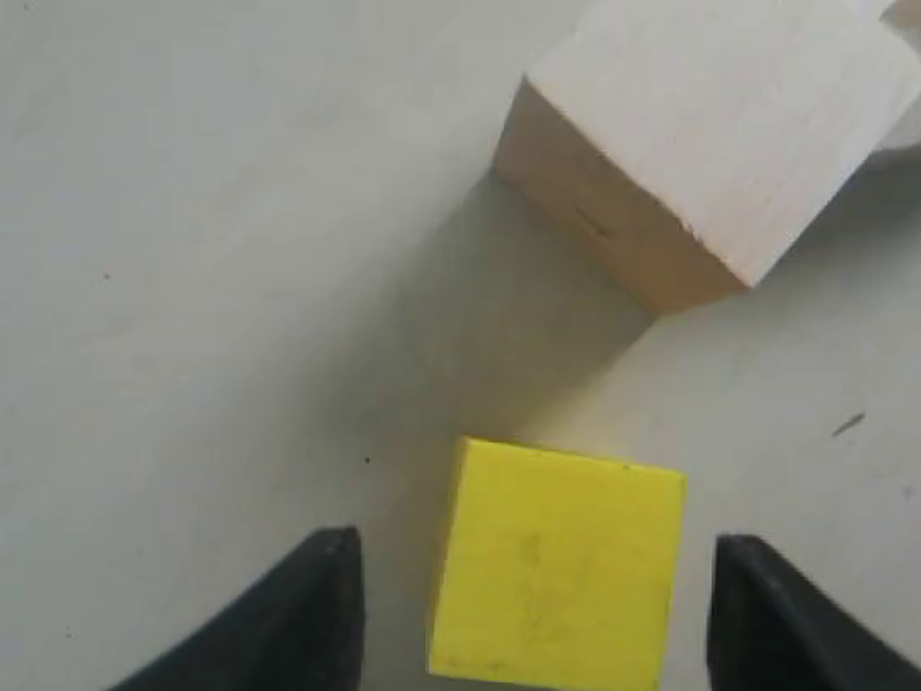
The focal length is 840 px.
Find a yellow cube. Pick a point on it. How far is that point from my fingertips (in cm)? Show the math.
Where the fingertips would meet: pixel (549, 593), depth ≈ 12.0 cm
Yellow cube: pixel (559, 567), depth ≈ 21.0 cm
Ahead = object depth - fingertip depth = 21.0 - 12.0 = 9.0 cm
Right of the fingertips ≈ 0.4 cm
Down from the fingertips ≈ 1.8 cm
Distance = √(ahead² + right² + down²) = √(9.0² + 0.4² + 1.8²) = 9.2 cm
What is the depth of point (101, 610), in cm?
25.6
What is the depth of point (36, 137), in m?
0.259
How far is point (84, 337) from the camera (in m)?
0.259
